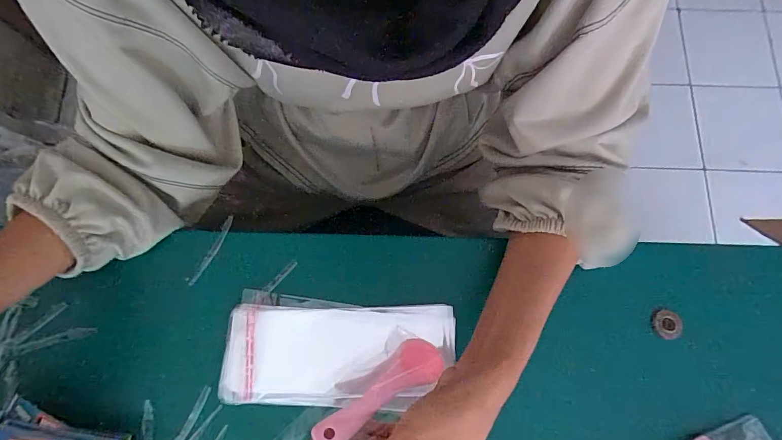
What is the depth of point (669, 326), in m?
0.323
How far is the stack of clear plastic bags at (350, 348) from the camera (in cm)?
32.8
